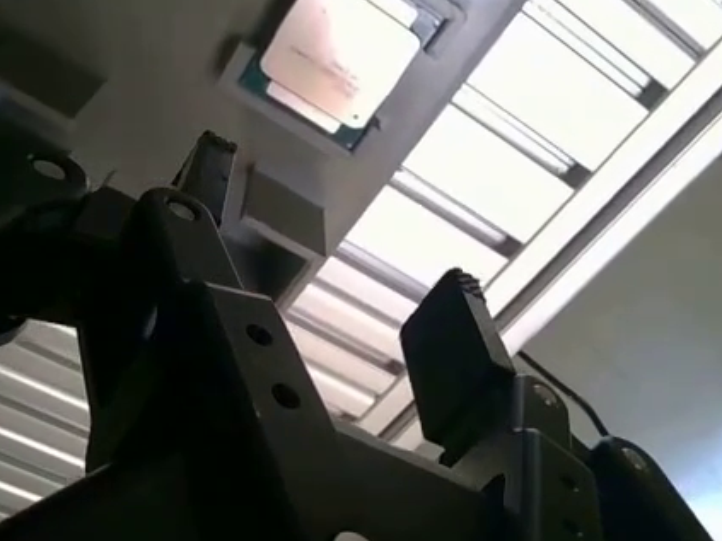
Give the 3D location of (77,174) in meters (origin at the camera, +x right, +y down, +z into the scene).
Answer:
(-0.045, -0.015, 0.103)

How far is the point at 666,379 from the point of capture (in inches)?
58.94

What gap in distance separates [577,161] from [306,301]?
126mm

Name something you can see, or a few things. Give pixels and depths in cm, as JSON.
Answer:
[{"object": "cpu", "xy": [337, 52], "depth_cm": 21.7}]

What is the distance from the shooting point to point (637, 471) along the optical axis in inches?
4.30

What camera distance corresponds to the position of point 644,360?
1464 millimetres

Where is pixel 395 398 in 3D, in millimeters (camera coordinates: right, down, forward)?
(16, 62, 331)

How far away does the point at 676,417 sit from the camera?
156.7 cm

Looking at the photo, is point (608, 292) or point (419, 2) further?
point (608, 292)

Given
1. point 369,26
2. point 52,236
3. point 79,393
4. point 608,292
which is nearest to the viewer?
point 52,236

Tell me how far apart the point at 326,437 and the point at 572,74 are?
0.214 m

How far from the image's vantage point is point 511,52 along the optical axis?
9.65 inches

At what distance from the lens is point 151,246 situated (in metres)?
0.094

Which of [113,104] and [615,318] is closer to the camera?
[113,104]

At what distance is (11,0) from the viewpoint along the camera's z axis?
0.212m

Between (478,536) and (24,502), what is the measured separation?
0.347 meters

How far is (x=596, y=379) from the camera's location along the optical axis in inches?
58.43

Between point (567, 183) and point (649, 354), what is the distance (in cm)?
130.1
